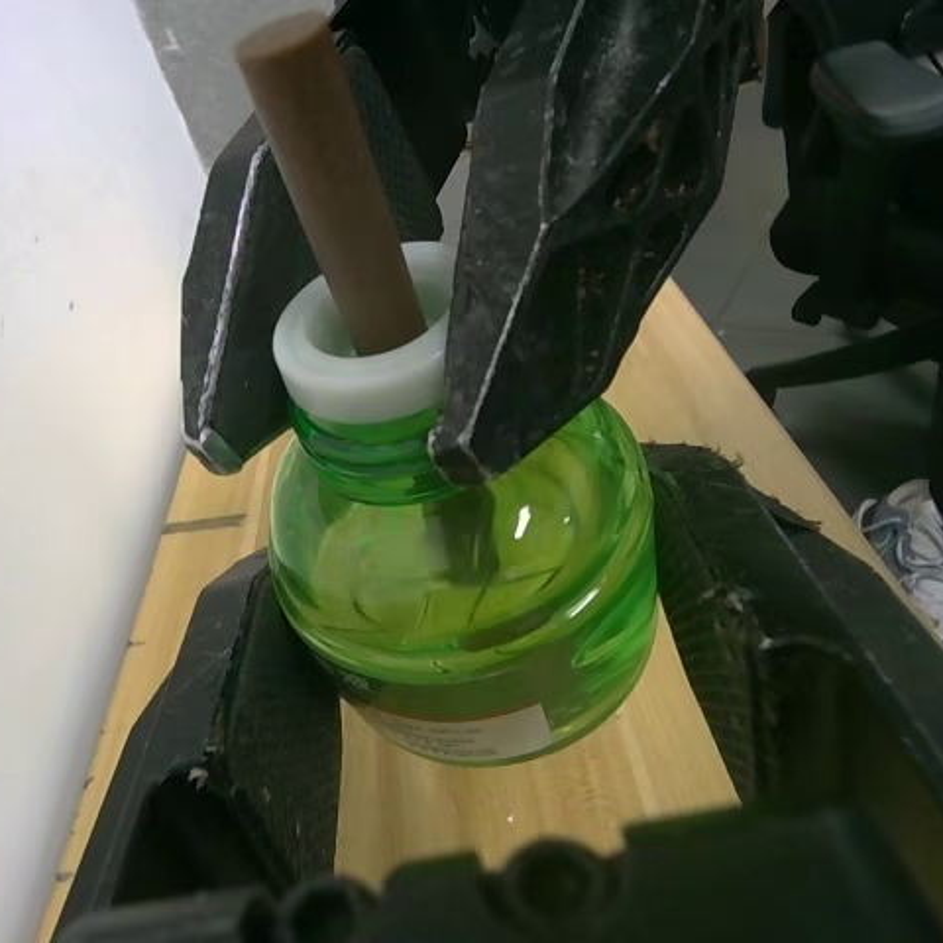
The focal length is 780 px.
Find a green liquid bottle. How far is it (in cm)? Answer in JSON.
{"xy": [462, 588], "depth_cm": 7.1}
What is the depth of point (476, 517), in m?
0.071
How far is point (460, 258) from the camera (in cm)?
6.3
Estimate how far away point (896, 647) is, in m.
0.062
